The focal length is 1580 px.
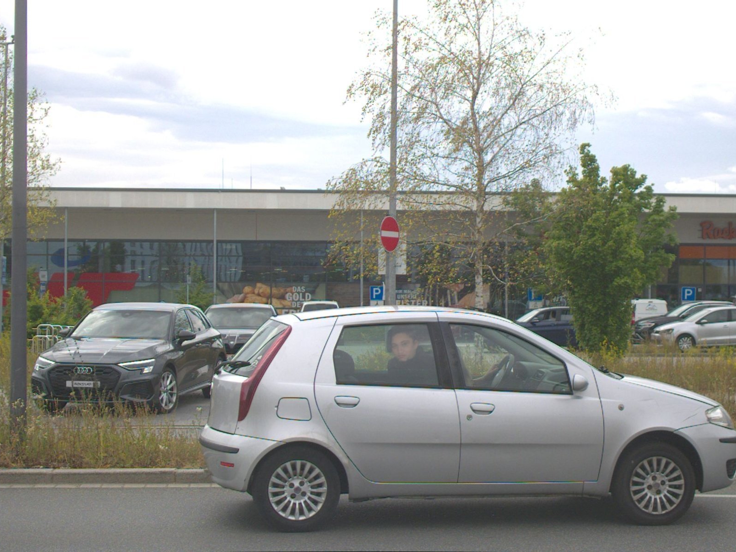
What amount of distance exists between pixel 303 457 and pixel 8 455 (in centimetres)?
387

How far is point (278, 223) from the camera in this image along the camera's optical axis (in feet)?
239

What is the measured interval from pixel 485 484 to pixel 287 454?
4.42 ft

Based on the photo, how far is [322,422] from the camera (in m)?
10.3

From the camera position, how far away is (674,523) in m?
11.0

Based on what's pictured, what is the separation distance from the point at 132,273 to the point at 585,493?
6288 centimetres

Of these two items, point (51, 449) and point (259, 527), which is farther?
point (51, 449)

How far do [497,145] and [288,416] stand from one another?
716 inches

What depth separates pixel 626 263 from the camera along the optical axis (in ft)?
105

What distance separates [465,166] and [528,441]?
1871cm

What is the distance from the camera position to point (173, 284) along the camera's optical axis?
7227cm

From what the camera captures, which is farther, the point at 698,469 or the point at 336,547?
the point at 698,469

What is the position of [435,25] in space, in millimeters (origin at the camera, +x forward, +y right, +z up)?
(28595, 1222, 4520)

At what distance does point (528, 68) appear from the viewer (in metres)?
27.3

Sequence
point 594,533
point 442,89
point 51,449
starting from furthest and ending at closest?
point 442,89, point 51,449, point 594,533

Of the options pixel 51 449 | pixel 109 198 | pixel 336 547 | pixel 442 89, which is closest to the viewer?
pixel 336 547

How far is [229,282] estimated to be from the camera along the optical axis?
7255 centimetres

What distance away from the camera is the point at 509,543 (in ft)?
33.3

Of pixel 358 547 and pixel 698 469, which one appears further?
pixel 698 469

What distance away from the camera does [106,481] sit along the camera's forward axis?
12552 millimetres

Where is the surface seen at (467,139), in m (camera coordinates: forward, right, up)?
(26.19, 1.65, 2.25)

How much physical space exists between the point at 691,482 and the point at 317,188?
58010 mm

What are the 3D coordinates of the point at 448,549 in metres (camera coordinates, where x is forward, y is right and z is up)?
(9.95, 0.51, -1.71)
